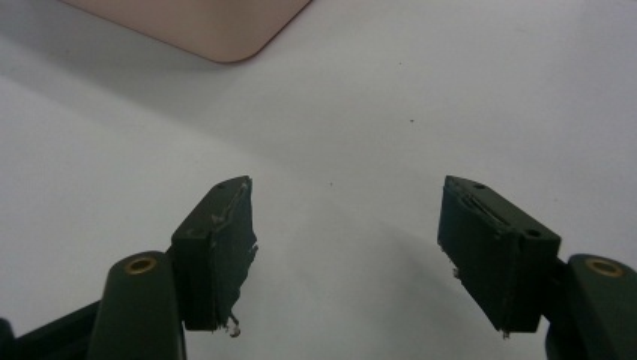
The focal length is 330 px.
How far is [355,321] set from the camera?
0.358ft

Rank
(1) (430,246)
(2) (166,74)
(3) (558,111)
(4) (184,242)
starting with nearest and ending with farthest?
(4) (184,242) → (1) (430,246) → (3) (558,111) → (2) (166,74)

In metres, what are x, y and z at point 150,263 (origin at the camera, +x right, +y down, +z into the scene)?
(-0.033, 0.017, 0.064)

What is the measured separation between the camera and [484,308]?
7.5 cm

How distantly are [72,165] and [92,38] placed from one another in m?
0.097

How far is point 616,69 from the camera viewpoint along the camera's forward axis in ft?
0.538

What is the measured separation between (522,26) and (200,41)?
0.179 m

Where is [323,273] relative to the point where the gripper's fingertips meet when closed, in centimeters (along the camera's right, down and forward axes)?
(-0.7, 2.8, 0.6)

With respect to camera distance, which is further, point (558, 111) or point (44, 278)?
point (558, 111)

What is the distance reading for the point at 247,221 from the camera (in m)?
0.089

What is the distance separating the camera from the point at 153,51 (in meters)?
0.187

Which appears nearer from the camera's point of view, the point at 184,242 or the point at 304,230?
the point at 184,242

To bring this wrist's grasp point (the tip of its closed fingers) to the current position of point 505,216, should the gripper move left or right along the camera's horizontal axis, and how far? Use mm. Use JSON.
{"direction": "right", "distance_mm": 33}

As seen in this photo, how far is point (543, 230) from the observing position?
0.219 ft

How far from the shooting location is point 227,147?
149mm

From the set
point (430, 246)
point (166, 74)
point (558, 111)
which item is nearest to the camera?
point (430, 246)

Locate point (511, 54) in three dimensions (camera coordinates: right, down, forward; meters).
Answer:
(0.104, -0.067, 0.174)

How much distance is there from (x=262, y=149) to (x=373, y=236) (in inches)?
2.47

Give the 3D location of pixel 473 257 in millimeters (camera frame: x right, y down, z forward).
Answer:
(37, 19, 78)

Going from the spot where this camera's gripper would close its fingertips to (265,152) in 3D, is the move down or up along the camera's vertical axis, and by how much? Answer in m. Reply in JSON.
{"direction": "up", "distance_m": 0.019}

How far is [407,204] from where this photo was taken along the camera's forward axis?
5.13 inches

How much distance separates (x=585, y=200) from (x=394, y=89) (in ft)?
0.306

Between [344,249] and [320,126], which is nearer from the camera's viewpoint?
[344,249]

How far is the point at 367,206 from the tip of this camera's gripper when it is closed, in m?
0.022

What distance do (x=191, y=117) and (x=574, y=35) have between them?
0.211m

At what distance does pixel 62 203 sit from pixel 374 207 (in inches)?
5.19

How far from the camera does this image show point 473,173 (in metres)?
0.137
